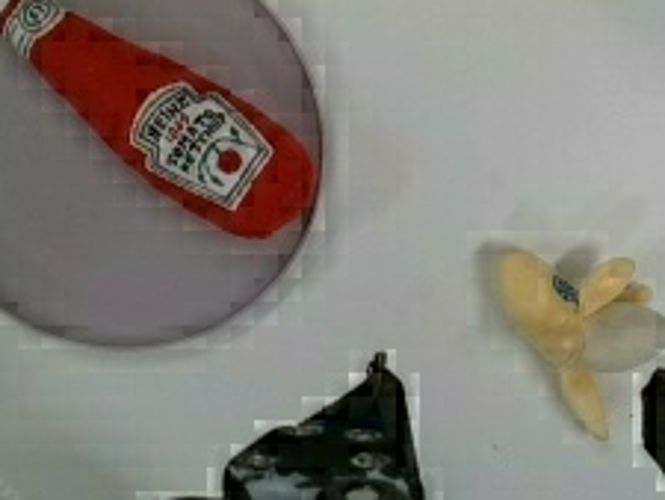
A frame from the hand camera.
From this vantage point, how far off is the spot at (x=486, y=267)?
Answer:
58 centimeters
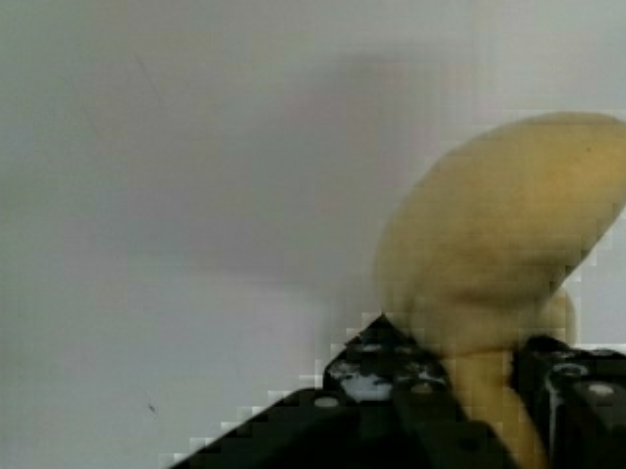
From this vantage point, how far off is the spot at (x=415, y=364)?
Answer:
13 centimeters
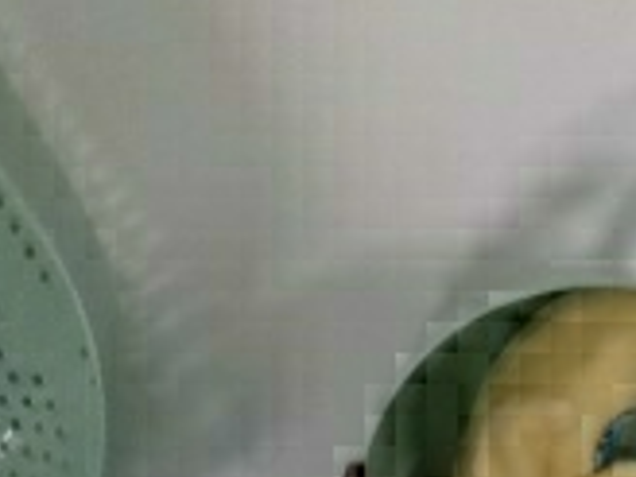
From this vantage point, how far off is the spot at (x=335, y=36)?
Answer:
33 centimeters
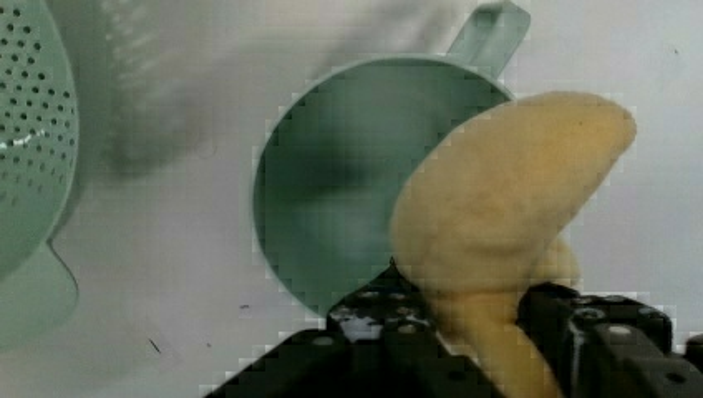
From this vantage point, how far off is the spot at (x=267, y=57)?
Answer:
31 centimeters
